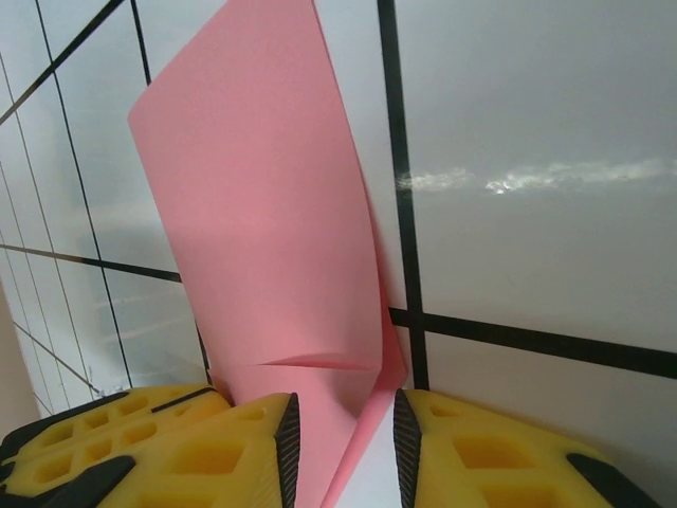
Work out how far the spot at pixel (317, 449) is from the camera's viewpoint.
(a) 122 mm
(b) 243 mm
(a) 122 mm
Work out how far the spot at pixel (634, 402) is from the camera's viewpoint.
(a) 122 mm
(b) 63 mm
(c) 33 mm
(b) 63 mm
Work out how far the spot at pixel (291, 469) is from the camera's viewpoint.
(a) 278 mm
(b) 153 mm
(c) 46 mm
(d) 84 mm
(d) 84 mm
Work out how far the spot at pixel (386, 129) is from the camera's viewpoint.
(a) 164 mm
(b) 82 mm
(b) 82 mm
